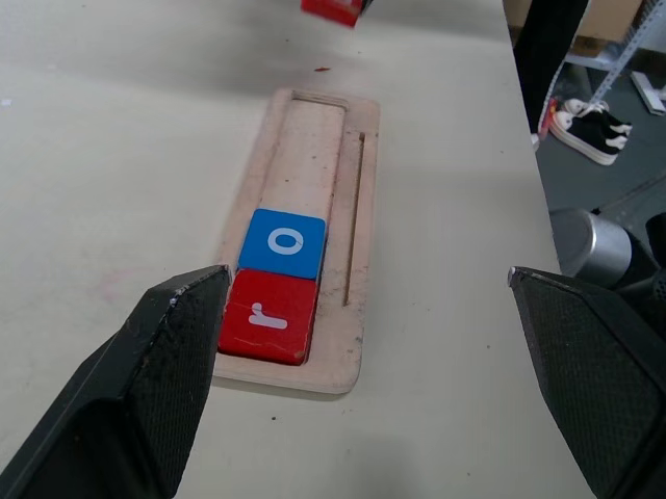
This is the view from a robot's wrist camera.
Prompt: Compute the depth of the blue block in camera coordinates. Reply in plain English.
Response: 167 mm, roughly.

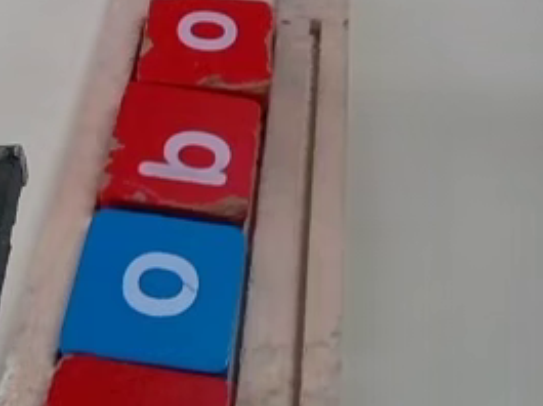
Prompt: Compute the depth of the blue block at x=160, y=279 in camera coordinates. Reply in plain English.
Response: 154 mm, roughly.

